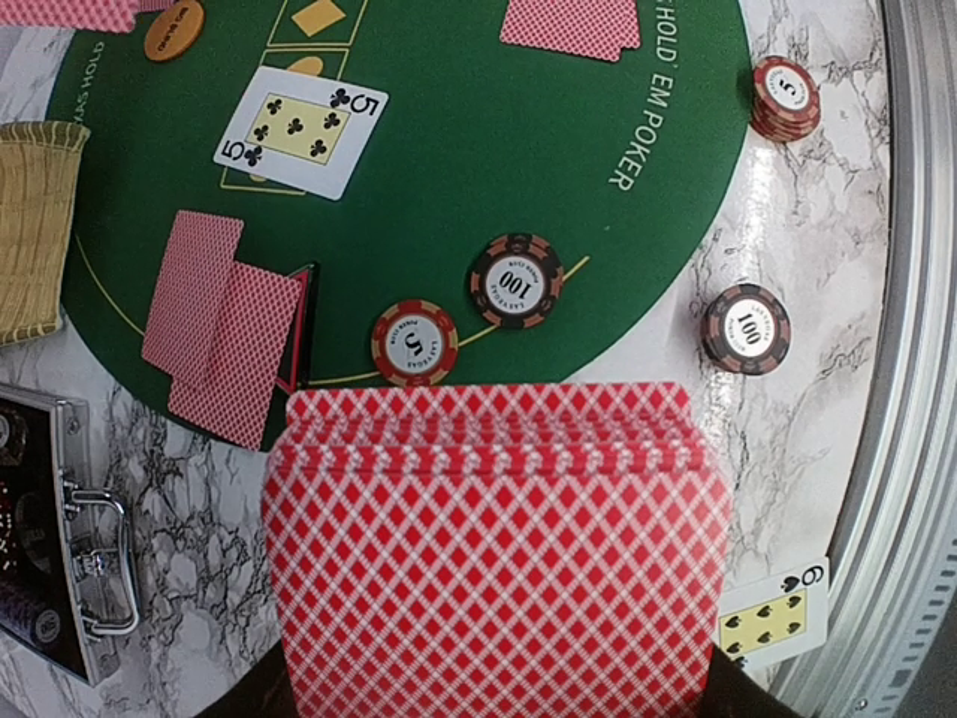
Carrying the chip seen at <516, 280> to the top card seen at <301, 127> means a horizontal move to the left in the frame.
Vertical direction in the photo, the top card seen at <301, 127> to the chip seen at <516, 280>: down.
